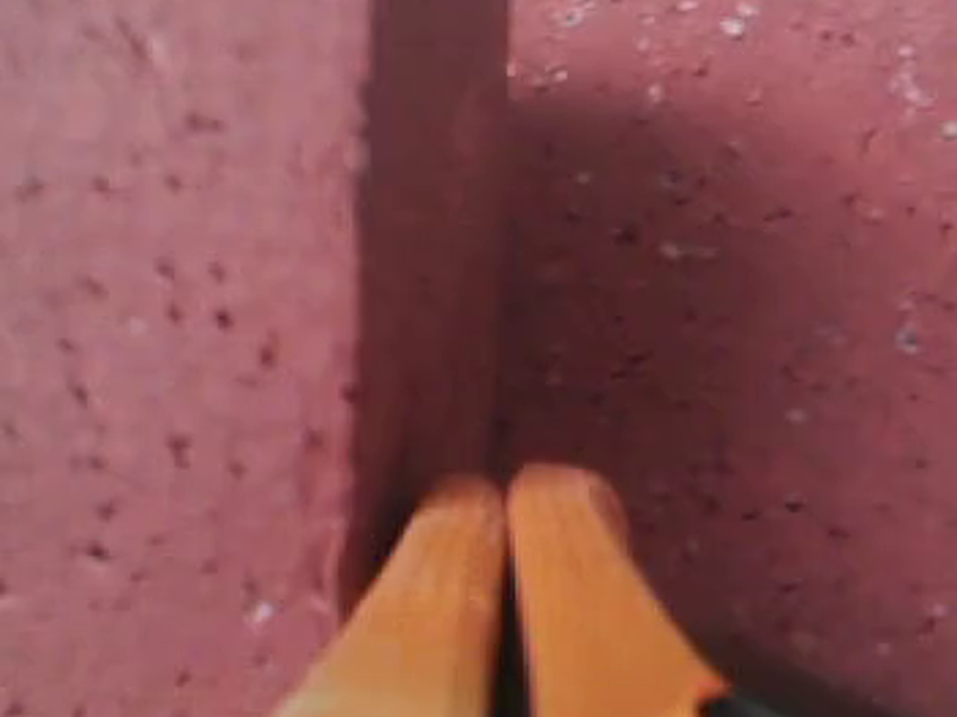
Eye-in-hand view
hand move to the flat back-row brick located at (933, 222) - Right 0.052 m; up 0.013 m; forward 0.054 m.
